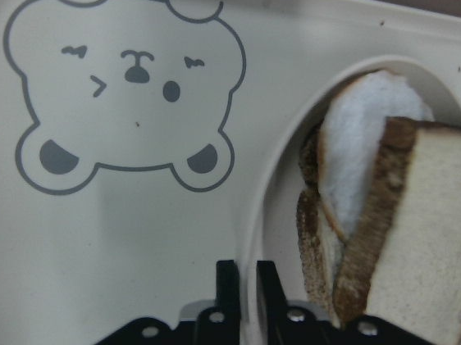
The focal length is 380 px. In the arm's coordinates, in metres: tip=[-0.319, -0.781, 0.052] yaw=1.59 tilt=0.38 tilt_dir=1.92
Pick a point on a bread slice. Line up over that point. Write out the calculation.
Bread slice: at (406, 270)
Going straight down, the gripper lands at: (208, 257)
Offset right in the picture ~ 0.074 m
Offset up in the picture ~ 0.001 m
Picture right, in the arm's axes = (cos(yaw), sin(yaw)) = (cos(1.59), sin(1.59)) = (-0.019, 1.000)
Picture up, in the arm's axes = (-sin(yaw), cos(yaw)) = (-1.000, -0.019)
Move = offset right * picture right + offset up * picture up = 0.074 * (-0.019, 1.000) + 0.001 * (-1.000, -0.019) = (-0.002, 0.074) m
Goal = tip + move = (-0.319, -0.781) + (-0.002, 0.074) = (-0.321, -0.707) m
Length of the move = sqrt((-0.002)**2 + 0.074**2) = 0.074 m
Lined up to begin with (within 0.02 m)? 0.074 >= 0.02, so no
